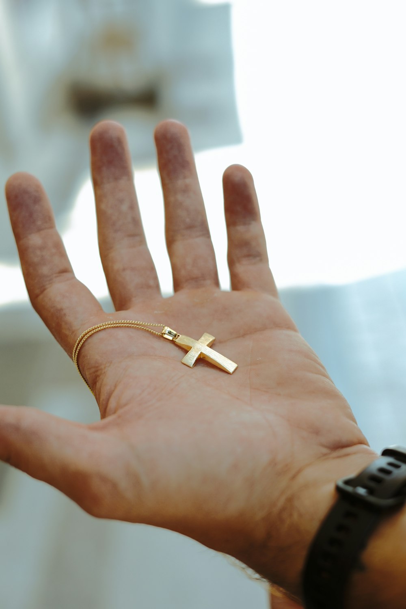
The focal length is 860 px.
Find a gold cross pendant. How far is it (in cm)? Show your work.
Position in the image: (199, 350)
Endpoints: (163, 331), (235, 368)
Size in the image = √((235 − 163)² + (368 − 331)²) = 81 px
Actual size ≈ 3.4 cm
Depth = focal length × actual size / size in the image = 860 × 3.4 / 81 = 36.1 cm
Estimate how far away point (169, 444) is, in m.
0.309
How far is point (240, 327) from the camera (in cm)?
37.4
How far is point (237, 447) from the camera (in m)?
0.313
